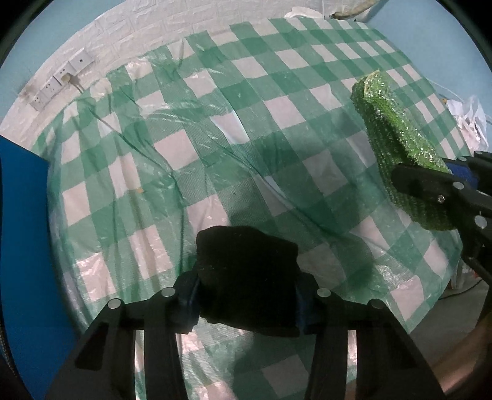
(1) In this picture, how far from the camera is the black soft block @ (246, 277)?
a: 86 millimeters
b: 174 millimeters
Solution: a
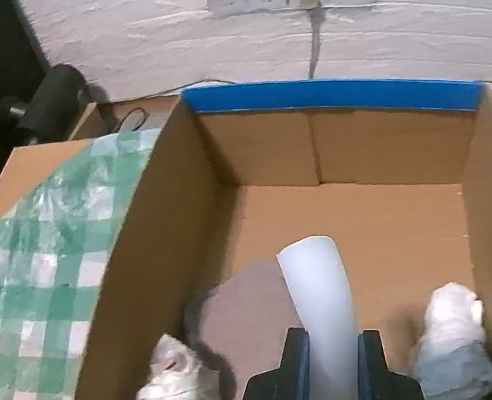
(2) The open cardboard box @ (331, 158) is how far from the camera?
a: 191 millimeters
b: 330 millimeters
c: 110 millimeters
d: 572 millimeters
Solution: b
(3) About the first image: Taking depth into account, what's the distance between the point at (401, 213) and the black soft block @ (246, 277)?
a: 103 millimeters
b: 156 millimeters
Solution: b
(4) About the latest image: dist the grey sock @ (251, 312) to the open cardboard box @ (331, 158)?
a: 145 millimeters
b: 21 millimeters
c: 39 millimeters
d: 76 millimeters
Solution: a
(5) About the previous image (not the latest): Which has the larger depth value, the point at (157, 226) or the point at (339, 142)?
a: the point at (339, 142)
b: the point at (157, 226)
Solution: a
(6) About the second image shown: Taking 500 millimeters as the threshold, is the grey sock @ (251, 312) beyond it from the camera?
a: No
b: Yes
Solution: a
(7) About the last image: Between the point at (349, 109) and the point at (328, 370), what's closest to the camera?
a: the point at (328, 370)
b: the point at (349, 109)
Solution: a
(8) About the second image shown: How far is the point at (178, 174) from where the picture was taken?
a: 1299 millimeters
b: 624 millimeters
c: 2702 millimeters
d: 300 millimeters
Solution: d
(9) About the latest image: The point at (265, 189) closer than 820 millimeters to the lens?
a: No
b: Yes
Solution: b
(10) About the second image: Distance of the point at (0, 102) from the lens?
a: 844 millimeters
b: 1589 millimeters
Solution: a
